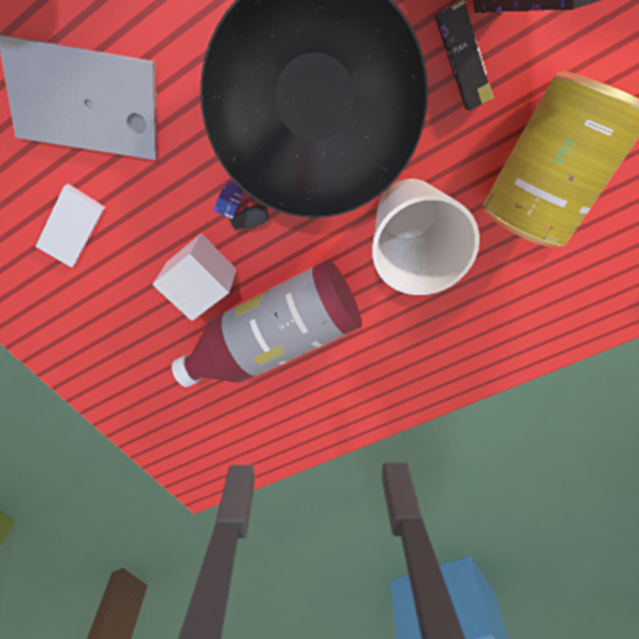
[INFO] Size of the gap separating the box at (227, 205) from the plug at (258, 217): 0.6 centimetres
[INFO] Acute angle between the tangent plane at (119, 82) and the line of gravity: 90°
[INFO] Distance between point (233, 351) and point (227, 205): 13.0 centimetres
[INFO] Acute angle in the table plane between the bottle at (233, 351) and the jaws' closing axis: 29°
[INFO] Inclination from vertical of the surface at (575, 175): 83°
